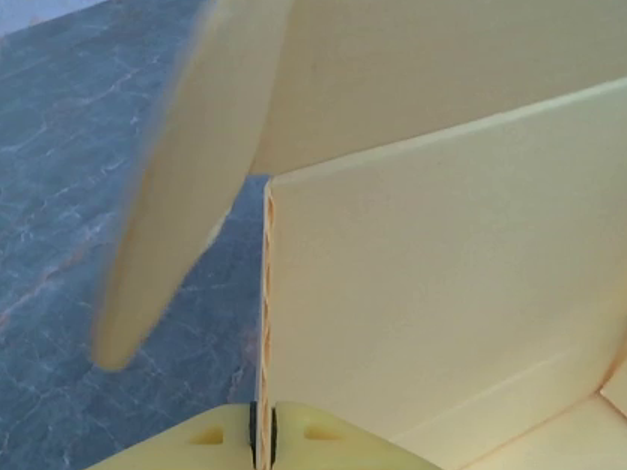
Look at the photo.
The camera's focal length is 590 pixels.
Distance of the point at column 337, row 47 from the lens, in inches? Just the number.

2.7

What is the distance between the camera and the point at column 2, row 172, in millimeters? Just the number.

311

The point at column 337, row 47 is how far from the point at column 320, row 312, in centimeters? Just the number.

5.1

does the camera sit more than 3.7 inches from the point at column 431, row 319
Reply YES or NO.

YES

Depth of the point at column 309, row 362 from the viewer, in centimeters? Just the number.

11.3

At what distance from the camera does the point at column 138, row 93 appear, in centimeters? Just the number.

36.6

